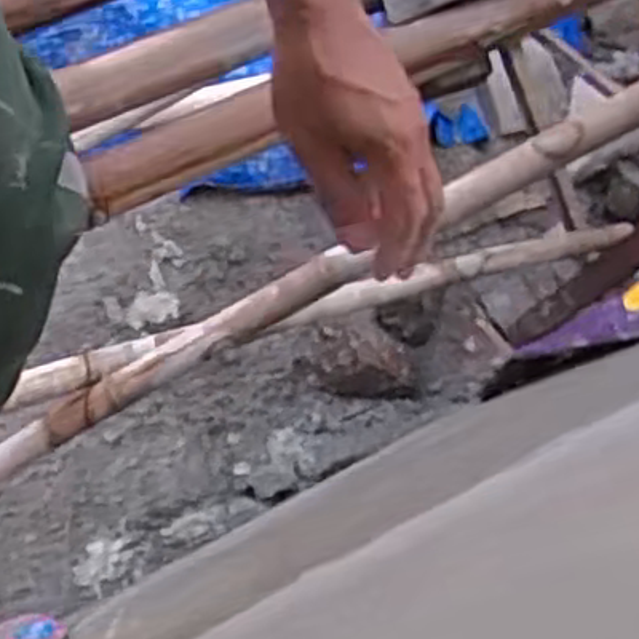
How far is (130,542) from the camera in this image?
7.205ft

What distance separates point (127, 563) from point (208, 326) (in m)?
1.059

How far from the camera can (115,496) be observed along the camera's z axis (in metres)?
2.203

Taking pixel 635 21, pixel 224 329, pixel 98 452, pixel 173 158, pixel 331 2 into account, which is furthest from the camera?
pixel 635 21

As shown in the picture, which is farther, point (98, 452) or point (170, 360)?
point (98, 452)

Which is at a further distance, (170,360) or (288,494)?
(288,494)

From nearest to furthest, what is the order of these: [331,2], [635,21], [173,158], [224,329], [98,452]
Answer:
[331,2] < [173,158] < [224,329] < [98,452] < [635,21]

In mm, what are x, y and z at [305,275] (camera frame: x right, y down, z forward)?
(-17, -52, 1245)

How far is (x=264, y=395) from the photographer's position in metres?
2.278

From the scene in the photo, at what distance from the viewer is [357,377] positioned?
2.296 m

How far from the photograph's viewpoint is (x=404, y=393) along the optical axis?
2.303 metres

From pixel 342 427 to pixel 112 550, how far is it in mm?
530

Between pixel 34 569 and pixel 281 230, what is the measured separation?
84.3 centimetres

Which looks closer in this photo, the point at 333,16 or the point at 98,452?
the point at 333,16

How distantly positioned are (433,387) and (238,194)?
61.0 centimetres

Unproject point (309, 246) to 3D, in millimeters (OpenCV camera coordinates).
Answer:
(-23, -154, 2249)

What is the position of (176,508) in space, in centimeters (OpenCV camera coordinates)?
(-29.5, 38.4, 222.5)

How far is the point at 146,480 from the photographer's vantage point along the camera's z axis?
2221 millimetres

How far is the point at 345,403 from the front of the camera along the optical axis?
2292 millimetres

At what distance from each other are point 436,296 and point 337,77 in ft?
6.343

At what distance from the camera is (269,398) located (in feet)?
7.475

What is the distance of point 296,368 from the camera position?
2.285 metres

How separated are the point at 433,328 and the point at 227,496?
60.3cm
